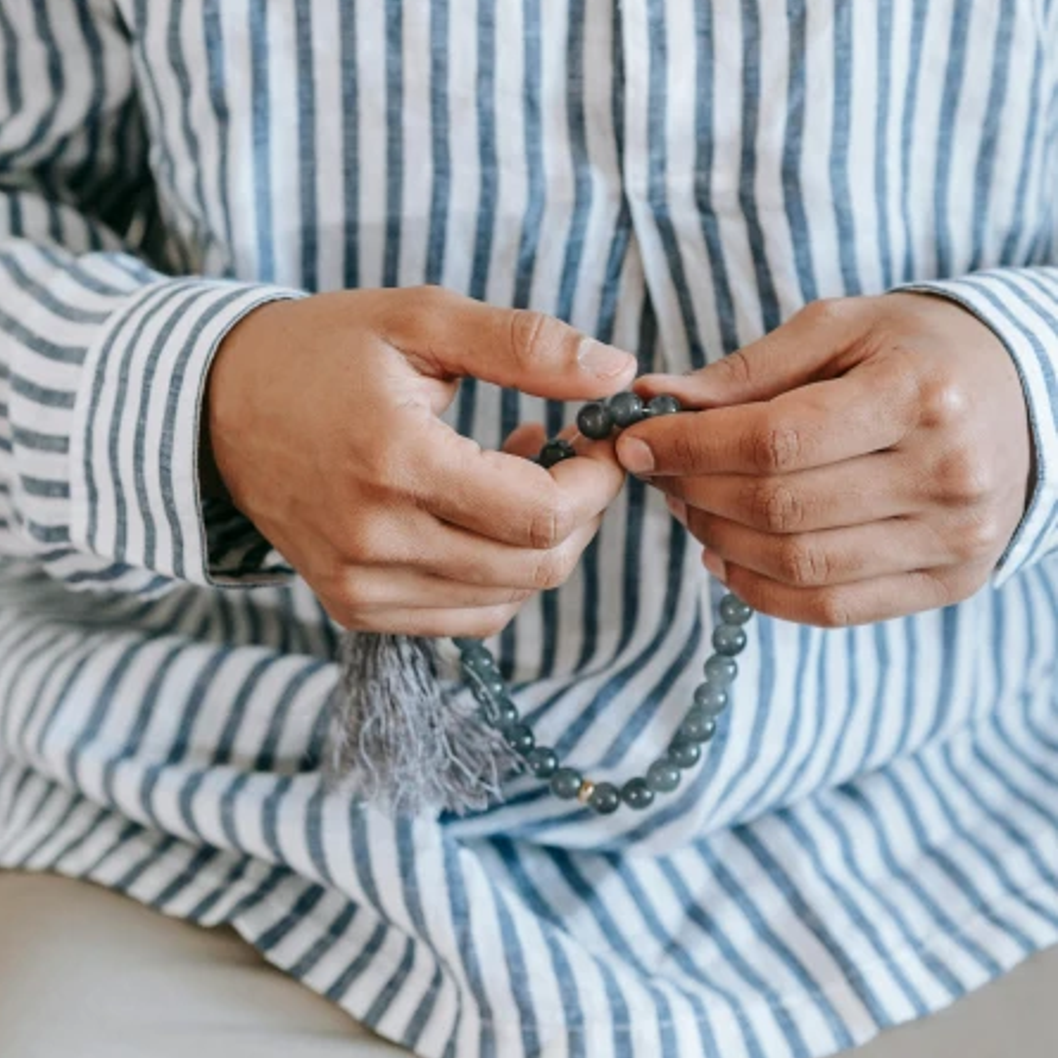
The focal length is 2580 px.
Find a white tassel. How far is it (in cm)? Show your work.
Location: (410, 733)
Opposite edges: (341, 650), (481, 807)
Apparent size = sqrt((481 - 341)**2 + (807 - 650)**2) = 210 px
Real size ~ 6.7 cm
Distance = focal length * real size / apparent size = 2580 * 6.7 / 210 = 82.3 cm
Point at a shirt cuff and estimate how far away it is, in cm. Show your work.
Location: (162, 438)
Opposite edges: (160, 276), (167, 576)
Apparent size = sqrt((167 - 160)**2 + (576 - 276)**2) = 300 px
Real size ~ 9.4 cm
Distance = focal length * real size / apparent size = 2580 * 9.4 / 300 = 80.8 cm
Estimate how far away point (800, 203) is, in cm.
80.8
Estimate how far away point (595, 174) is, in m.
0.82
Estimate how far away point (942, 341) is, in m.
0.75
